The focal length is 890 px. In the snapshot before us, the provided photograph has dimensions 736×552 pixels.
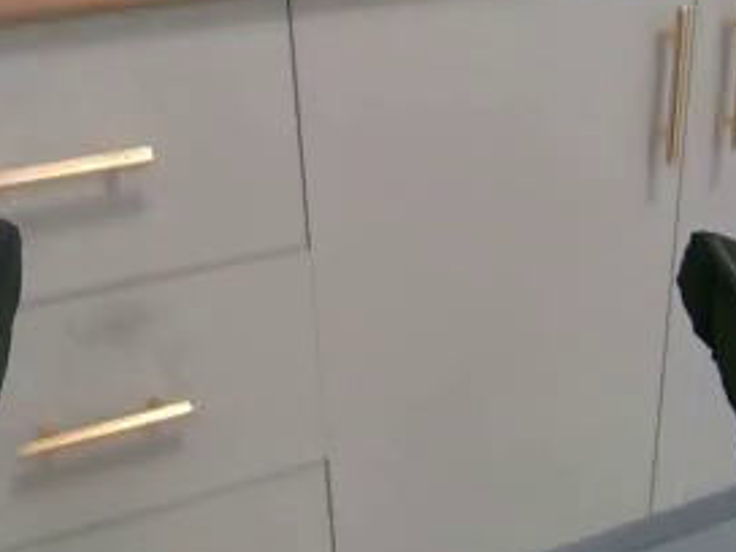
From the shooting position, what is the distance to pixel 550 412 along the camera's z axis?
93.7 centimetres

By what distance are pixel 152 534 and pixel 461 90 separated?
1.571 feet

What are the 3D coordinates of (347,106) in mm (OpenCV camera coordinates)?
(-18, -138, 719)

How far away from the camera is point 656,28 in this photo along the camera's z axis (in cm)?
81.9

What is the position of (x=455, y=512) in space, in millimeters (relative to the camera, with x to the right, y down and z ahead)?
(89, 249, 928)

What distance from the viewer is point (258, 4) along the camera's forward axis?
2.159ft

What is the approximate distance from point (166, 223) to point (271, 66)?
149mm

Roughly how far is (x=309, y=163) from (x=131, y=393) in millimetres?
245

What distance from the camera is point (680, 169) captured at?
0.894 metres

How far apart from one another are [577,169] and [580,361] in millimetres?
210

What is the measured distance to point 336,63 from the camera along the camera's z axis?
2.300ft

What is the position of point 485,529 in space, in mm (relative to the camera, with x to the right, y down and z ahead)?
(123, 272, 954)

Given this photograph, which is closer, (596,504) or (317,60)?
(317,60)

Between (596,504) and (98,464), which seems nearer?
(98,464)

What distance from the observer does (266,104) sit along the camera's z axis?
0.689 metres

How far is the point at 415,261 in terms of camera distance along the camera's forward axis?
2.624ft

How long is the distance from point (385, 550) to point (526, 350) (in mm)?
250

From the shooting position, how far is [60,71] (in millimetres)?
615

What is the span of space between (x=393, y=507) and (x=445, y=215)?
0.306 meters

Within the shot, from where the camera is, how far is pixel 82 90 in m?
0.627
